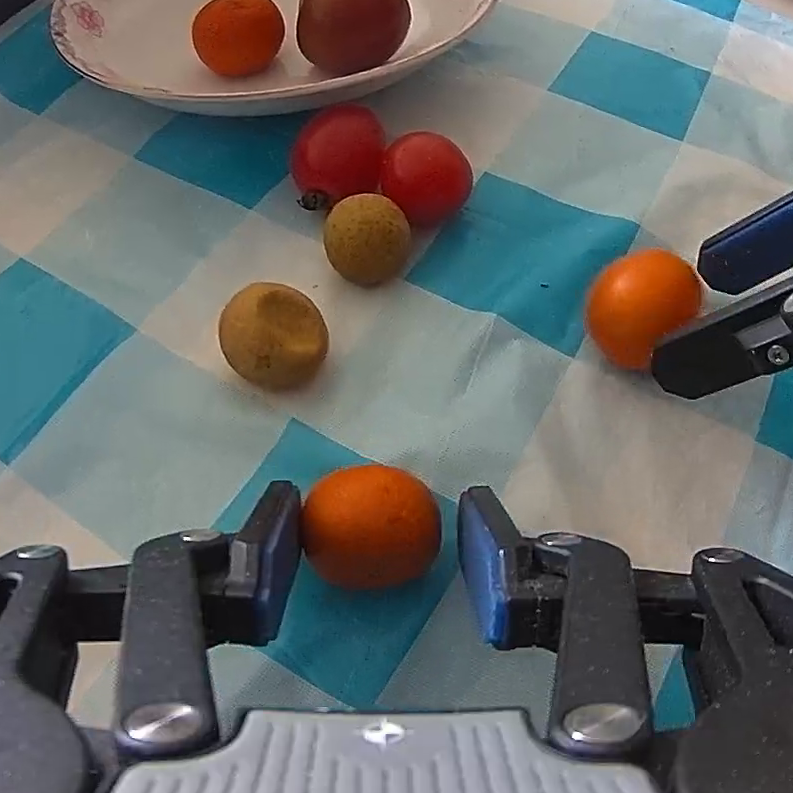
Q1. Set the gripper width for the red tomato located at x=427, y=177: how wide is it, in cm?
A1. Roughly 2.8 cm.

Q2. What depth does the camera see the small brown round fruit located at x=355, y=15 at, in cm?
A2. Looks like 24.2 cm.

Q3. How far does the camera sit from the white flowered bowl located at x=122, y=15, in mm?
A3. That's 284 mm.

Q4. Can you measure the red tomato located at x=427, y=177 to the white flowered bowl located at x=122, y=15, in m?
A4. Estimated: 0.167 m.

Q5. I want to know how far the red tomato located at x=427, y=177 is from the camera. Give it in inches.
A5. 8.4 in, roughly.

